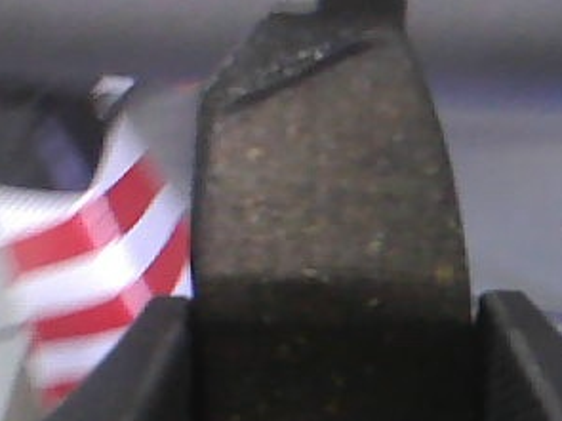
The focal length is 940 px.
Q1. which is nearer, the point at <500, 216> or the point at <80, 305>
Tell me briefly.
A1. The point at <80, 305>, I think.

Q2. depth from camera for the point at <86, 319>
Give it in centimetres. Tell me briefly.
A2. Close to 102.9 centimeters.

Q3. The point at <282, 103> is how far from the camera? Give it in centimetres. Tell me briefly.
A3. Looks like 12.6 centimeters.

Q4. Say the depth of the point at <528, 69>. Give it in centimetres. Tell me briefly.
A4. Roughly 57.4 centimeters.

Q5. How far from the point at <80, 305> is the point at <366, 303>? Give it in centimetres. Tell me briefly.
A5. 92.9 centimeters

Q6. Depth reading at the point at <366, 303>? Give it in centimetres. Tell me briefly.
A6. About 11.2 centimeters.

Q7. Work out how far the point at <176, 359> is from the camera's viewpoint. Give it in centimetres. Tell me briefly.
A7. About 10.7 centimeters from the camera.

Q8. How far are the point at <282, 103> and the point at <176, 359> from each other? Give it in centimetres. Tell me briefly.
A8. The distance is about 3.8 centimeters.

